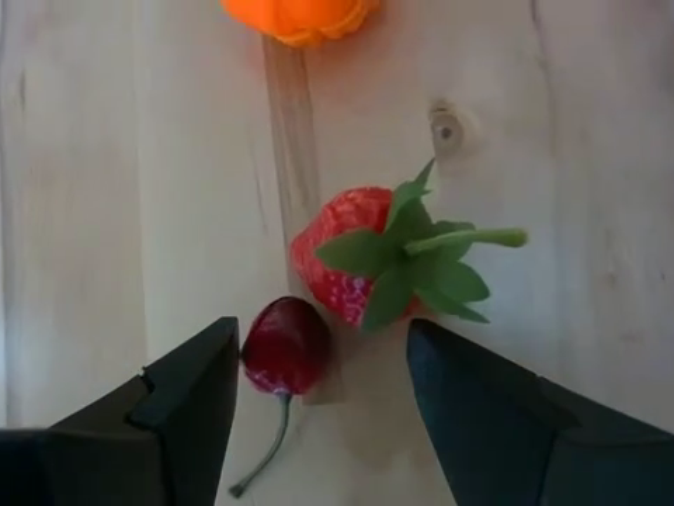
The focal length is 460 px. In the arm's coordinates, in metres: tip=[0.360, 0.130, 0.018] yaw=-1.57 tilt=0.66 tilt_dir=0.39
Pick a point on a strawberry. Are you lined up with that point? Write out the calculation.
Strawberry: pixel (378, 264)
Going straight down, the gripper lands at: (325, 337)
Offset right in the image ≈ 0.015 m
Offset up in the image ≈ 0.013 m
Image right, in the arm's axes = (cos(yaw), sin(yaw)) = (cos(-1.57), sin(-1.57)) = (0.001, -1.000)
Image up, in the arm's axes = (-sin(yaw), cos(yaw)) = (1.000, 0.001)
Move = offset right · image right + offset up · image up = 0.015 · (0.001, -1.000) + 0.013 · (1.000, 0.001) = (0.013, -0.015) m
New position = tip + move = (0.360, 0.130) + (0.013, -0.015) = (0.373, 0.115) m
Distance to move = √(0.013² + (-0.015)²) = 0.01985 m
Lined up (within 0.02 m)? 0.01985 < 0.02, so yes
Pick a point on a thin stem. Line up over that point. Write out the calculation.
Thin stem: pixel (243, 484)
Going straight down, the gripper lands at: (325, 337)
Offset right in the image ≈ -0.026 m
Offset up in the image ≈ -0.037 m
Image right, in the arm's axes = (cos(yaw), sin(yaw)) = (cos(-1.57), sin(-1.57)) = (0.001, -1.000)
Image up, in the arm's axes = (-sin(yaw), cos(yaw)) = (1.000, 0.001)
Move = offset right · image right + offset up · image up = -0.026 · (0.001, -1.000) + (-0.037) · (1.000, 0.001) = (-0.037, 0.026) m
New position = tip + move = (0.360, 0.130) + (-0.037, 0.026) = (0.323, 0.156) m
Distance to move = √((-0.037)² + 0.026²) = 0.045 m
Already lined up (within 0.02 m)? 0.045 ≥ 0.02, so no
